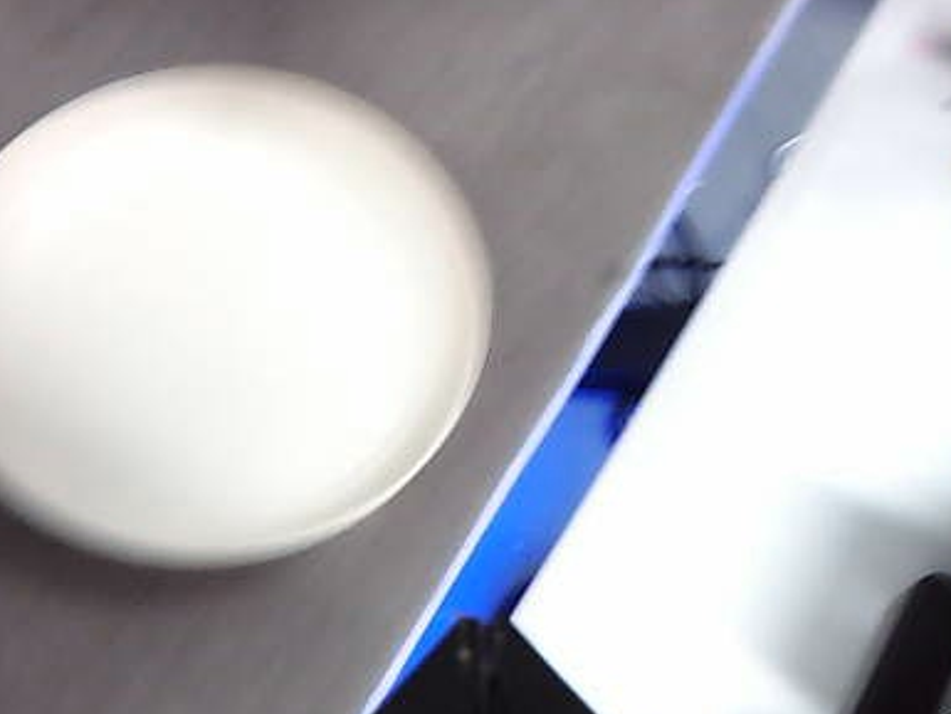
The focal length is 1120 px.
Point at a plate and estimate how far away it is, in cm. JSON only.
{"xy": [203, 302], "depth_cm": 42.8}
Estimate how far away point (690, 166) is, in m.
0.478
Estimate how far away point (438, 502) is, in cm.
41.7
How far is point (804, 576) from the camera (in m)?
0.421
